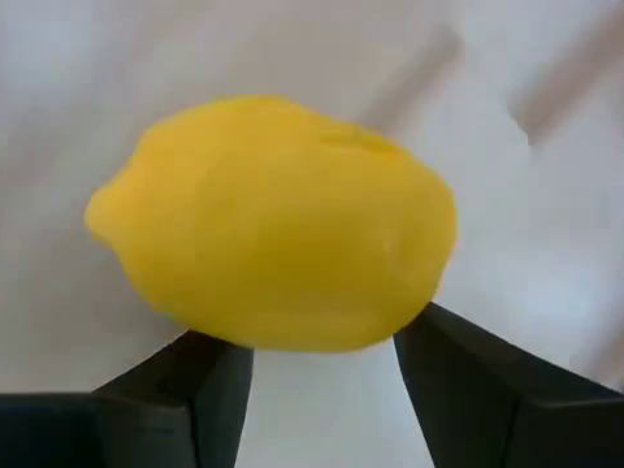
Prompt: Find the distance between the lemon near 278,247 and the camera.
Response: 78 mm

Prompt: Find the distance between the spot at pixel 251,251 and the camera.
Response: 77 mm

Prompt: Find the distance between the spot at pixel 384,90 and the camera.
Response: 111 mm

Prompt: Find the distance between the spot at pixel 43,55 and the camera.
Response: 86 mm

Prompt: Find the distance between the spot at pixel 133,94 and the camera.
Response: 93 mm

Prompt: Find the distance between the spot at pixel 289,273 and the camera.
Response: 79 mm

